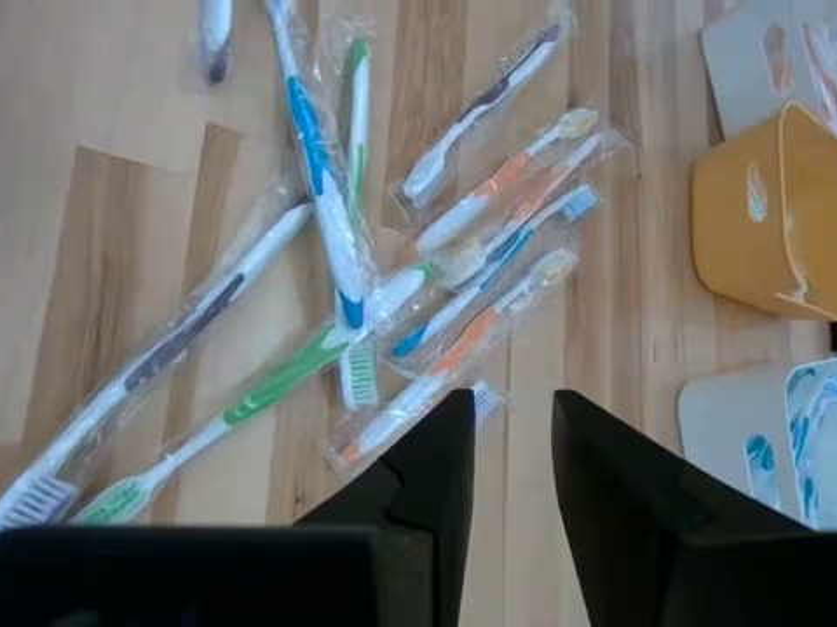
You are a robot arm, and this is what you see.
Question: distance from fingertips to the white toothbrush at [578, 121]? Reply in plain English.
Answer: The Euclidean distance from the gripper fingertips to the white toothbrush at [578, 121] is 30.7 centimeters.

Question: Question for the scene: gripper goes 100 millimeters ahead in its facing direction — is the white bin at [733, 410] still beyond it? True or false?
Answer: True

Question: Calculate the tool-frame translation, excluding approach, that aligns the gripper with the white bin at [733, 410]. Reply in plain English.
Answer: To line the gripper up with the white bin at [733, 410] in its own frame, it should move 17.4 centimeters to the right and 13.9 centimeters down.

